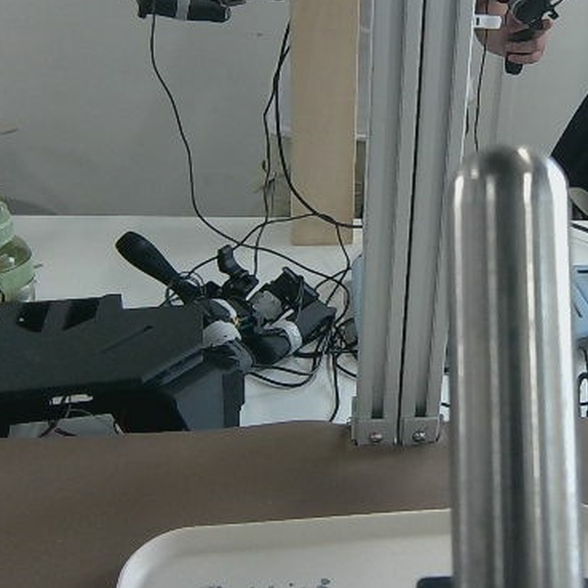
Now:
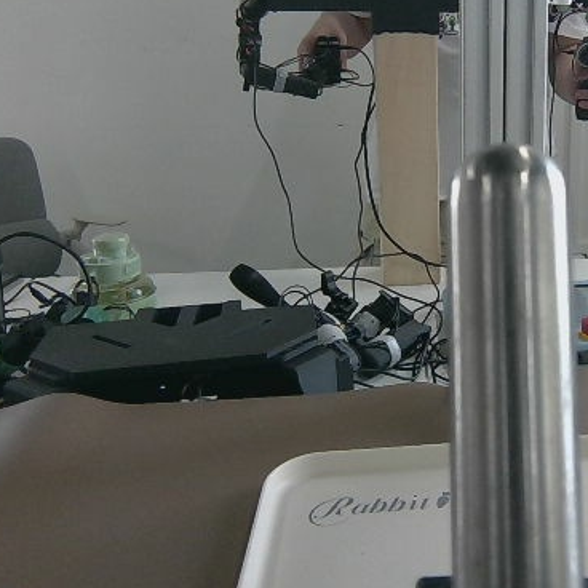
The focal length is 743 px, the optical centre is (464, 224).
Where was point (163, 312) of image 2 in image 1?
[30, 309]
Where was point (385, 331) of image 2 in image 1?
[286, 314]
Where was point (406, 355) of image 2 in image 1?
[307, 340]
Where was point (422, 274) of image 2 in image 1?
[332, 235]
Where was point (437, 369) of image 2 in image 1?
[339, 359]
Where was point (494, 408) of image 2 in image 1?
moved
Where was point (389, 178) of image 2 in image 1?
[300, 133]
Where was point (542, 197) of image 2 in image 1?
moved
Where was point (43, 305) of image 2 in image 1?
out of view
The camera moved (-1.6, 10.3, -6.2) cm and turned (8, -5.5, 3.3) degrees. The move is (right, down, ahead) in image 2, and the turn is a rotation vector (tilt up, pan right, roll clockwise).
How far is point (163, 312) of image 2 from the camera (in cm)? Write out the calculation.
In image 1: (30, 309)
Lens distortion: small
Without the rotation = (30, 309) rotated by (-8, 5.5, -3.3) degrees = (119, 432)
Disparity in y = 432 - 312 = 120 px
Pixels from centre = 432 - 224 = 208 px
Depth = (focal length * move down - pixels from centre * move ahead) / disparity = (743 * 10.3 - 208 * (-6.2)) / 120 = (7652.9 - (-1289.6)) / 120 = 8942.5 / 120 = 74.5 cm
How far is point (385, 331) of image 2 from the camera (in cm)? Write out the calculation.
In image 1: (286, 314)
Lens distortion: small
Without the rotation = (286, 314) rotated by (-8, 5.5, -3.3) degrees = (365, 427)
Disparity in y = 427 - 331 = 96 px
Pixels from centre = 427 - 224 = 203 px
Depth = (focal length * move down - pixels from centre * move ahead) / disparity = (743 * 10.3 - 203 * (-6.2)) / 96 = (7652.9 - (-1258.6)) / 96 = 8911.5 / 96 = 92.8 cm
